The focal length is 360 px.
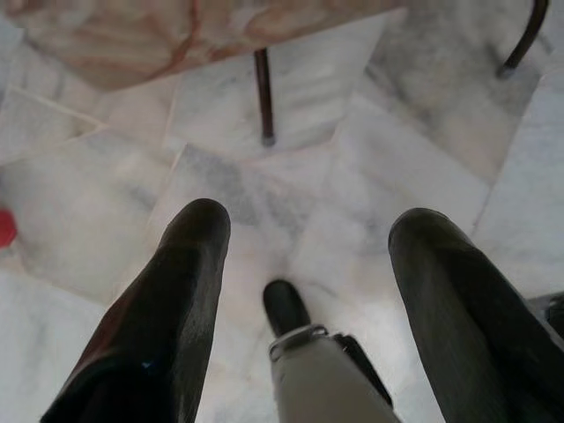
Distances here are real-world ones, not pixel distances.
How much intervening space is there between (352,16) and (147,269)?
42.9cm

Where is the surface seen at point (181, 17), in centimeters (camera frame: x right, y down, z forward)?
(-9.5, -18.0, 33.0)

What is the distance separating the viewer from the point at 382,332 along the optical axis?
656 mm

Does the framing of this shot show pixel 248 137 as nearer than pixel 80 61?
No

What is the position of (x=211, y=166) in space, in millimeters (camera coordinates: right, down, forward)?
(-136, -84, 671)

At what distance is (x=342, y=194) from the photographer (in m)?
0.67

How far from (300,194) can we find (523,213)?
42.6cm

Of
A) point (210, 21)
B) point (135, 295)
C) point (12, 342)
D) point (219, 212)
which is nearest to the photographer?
point (135, 295)

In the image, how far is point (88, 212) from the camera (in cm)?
66.7

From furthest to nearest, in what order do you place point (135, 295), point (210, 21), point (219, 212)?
point (210, 21) > point (219, 212) > point (135, 295)

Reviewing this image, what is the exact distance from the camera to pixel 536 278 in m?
0.67

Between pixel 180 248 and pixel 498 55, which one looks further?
pixel 498 55

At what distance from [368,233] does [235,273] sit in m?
0.26

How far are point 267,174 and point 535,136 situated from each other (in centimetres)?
52.1

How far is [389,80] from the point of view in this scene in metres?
0.68

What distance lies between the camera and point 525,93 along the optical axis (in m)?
0.69

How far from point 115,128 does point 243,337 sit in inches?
18.12

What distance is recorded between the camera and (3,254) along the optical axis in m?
0.66

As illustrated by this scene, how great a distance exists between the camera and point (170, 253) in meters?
0.07

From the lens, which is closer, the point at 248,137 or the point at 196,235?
the point at 196,235

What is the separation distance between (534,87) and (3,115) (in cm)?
102.3

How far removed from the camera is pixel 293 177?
67.1cm

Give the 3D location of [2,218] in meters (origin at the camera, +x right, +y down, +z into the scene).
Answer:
(-0.511, 0.015, 0.642)
